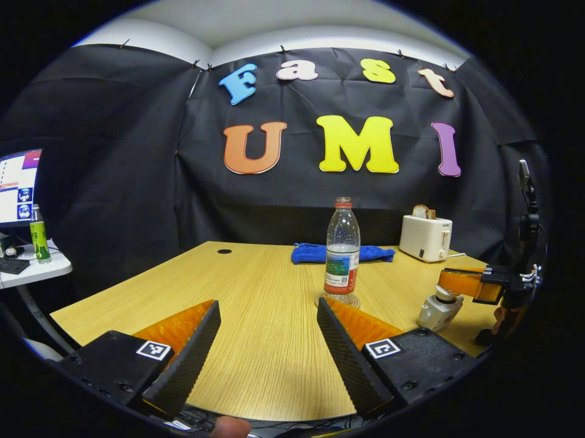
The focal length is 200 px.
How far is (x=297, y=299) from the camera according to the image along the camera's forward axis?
0.338m

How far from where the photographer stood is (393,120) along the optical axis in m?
0.667

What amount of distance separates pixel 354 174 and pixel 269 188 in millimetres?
341

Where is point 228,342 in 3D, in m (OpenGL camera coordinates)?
(-0.081, -0.189, -0.197)

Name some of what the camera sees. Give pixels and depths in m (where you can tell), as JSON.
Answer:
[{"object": "clear water bottle", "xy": [341, 252]}, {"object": "monitor", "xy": [8, 188]}, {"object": "side table", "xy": [29, 271]}, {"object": "blue cloth", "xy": [309, 253], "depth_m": 0.574}, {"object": "wooden table", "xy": [248, 340], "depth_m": 0.208}, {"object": "round coaster", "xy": [353, 302]}]

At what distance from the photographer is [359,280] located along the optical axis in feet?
1.375

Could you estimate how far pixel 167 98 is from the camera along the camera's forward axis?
62.2 centimetres

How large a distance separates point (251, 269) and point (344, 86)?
0.977m

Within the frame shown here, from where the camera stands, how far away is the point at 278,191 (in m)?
0.738

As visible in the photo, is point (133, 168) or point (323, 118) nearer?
point (133, 168)

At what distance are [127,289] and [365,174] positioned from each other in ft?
2.773

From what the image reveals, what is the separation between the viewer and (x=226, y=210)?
0.757 metres

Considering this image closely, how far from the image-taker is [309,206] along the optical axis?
28.68 inches

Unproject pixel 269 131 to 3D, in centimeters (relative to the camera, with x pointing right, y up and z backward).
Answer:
(-9.2, 42.5, -74.3)

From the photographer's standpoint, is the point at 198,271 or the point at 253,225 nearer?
the point at 198,271

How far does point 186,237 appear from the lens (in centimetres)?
75.7

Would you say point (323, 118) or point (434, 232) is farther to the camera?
point (323, 118)

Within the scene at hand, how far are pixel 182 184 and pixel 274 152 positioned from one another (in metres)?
0.438
